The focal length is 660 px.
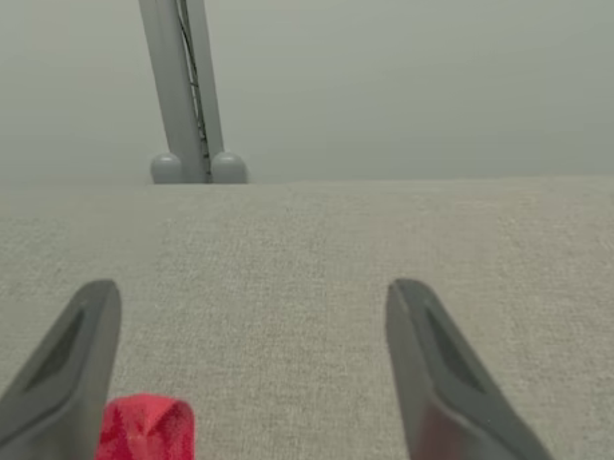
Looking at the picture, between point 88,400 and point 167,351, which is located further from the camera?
point 167,351

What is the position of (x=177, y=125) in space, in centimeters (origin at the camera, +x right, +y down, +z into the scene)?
(-14.9, -12.0, 74.3)

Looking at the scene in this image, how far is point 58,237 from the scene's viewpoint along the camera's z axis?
35.9cm

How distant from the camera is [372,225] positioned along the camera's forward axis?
359mm

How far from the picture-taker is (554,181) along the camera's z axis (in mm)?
412

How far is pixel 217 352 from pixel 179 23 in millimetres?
508

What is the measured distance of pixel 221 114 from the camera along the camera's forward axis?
72.6 cm

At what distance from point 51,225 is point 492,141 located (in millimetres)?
493

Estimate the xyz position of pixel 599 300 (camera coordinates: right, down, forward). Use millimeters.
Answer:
(124, 30, 294)

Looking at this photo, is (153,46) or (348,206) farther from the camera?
(153,46)

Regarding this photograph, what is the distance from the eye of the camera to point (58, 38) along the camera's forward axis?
2.275ft

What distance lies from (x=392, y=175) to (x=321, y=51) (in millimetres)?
159

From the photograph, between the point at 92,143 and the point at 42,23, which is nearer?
the point at 42,23

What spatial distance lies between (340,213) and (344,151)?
373 millimetres

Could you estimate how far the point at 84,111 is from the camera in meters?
0.737

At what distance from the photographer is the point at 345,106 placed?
0.708 m

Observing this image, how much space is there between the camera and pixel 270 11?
0.661 metres

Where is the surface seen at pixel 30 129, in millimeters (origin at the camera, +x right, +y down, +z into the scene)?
(-330, -121, 755)

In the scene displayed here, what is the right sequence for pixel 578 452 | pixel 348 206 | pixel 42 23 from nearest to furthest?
pixel 578 452
pixel 348 206
pixel 42 23

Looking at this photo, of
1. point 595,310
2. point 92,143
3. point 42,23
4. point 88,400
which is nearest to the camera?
point 88,400

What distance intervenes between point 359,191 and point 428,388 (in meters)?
0.317

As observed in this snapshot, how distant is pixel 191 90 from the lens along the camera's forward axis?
2.379ft

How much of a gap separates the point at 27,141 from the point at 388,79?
427 millimetres
